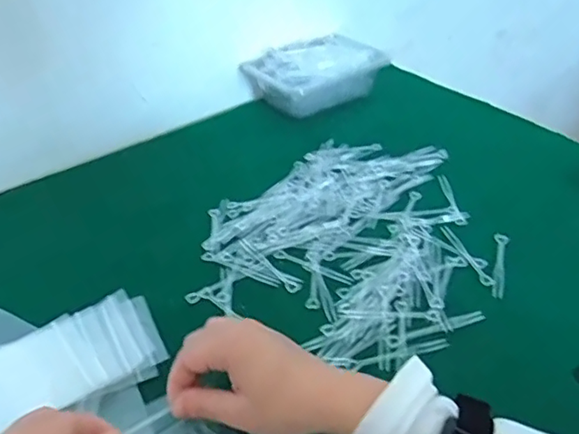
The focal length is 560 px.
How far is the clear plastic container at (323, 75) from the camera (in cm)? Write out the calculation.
Opposite edges: (260, 95), (382, 51)
Actual size ≈ 18.4 cm
Apparent size = √((382 - 260)² + (95 - 51)²) = 130 px
Depth = focal length × actual size / apparent size = 560 × 18.4 / 130 = 79.3 cm
